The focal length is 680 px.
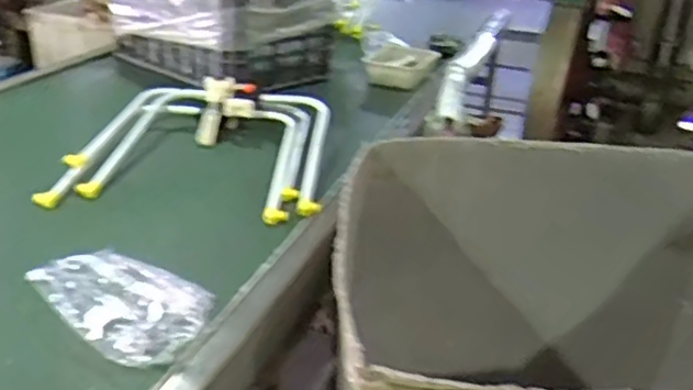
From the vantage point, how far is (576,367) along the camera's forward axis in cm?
171.0

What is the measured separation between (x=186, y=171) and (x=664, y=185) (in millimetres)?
1093

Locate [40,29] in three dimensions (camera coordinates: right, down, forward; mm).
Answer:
(-1171, -634, 2620)

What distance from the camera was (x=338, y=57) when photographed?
2.344 metres

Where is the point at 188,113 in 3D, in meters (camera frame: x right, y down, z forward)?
(-0.397, -0.204, 1.717)

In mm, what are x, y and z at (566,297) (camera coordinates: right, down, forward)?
(611, 284, 1900)

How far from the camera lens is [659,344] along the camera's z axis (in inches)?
64.03

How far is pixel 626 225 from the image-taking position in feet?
5.270

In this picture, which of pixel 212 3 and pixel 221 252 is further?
pixel 212 3

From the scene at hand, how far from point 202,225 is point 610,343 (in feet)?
3.385

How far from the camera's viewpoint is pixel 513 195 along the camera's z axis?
1.635 meters

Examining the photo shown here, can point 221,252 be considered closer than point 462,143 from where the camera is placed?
No

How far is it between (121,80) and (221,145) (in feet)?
2.106

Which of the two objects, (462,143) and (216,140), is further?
(216,140)

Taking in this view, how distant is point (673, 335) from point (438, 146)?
0.742 m

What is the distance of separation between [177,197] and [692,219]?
3.887 ft

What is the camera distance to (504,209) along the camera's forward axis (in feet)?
5.559

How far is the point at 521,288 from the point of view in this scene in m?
1.922

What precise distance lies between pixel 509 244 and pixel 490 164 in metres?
0.338

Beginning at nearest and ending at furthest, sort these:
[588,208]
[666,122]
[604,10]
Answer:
1. [588,208]
2. [666,122]
3. [604,10]

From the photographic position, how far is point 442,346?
1761 mm

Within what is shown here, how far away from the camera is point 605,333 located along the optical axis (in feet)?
5.458

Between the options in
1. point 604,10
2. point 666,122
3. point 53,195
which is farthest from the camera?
point 604,10
